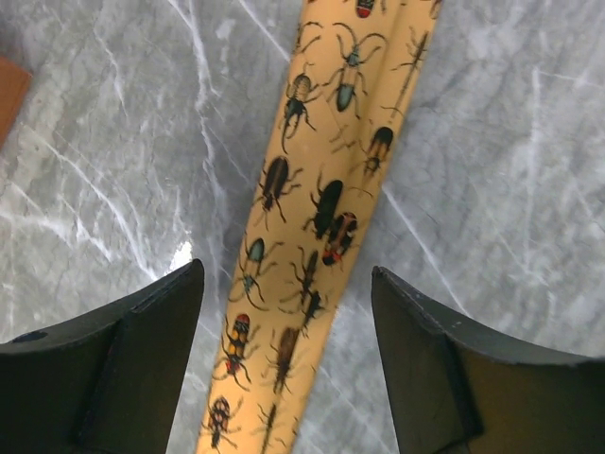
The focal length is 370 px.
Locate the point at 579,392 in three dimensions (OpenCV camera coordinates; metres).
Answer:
(0.033, 0.019, 0.043)

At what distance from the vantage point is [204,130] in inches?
6.14

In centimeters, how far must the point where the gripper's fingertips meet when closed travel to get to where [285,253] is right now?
1.0

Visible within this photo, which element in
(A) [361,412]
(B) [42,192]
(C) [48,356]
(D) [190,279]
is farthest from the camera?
(A) [361,412]

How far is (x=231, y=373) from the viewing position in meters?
0.167

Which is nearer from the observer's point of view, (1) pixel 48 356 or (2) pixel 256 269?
(1) pixel 48 356

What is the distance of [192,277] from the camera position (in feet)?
0.443

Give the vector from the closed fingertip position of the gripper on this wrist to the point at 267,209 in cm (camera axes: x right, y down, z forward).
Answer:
(-0.8, -2.6, 0.3)

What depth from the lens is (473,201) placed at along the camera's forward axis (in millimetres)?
170

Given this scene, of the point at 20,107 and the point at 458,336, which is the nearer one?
the point at 458,336

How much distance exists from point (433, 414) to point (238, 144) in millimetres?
123

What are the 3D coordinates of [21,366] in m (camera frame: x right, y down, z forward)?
(-0.042, 0.020, 0.054)

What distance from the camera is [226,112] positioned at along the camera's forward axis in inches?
6.10

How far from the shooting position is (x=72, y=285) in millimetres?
165

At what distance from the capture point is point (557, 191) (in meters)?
0.172

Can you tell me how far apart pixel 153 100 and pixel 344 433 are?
0.183 metres

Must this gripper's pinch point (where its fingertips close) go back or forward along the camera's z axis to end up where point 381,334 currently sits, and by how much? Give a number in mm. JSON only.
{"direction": "back", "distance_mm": 18}

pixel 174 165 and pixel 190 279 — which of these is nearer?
pixel 190 279

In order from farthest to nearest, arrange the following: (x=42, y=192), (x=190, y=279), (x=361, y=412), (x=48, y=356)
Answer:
(x=361, y=412), (x=42, y=192), (x=190, y=279), (x=48, y=356)

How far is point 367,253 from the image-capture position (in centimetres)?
17.1

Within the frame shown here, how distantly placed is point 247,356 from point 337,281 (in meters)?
0.053

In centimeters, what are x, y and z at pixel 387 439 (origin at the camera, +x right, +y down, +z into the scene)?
(4.5, 11.0, 19.2)

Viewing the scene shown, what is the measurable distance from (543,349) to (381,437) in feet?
0.476

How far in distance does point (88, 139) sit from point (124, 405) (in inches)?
4.51

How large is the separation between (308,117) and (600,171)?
0.461 feet

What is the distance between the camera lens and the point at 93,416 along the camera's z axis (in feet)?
0.239

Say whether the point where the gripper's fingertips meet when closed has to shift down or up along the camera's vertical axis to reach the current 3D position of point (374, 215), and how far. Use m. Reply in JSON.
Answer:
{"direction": "up", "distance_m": 0.024}
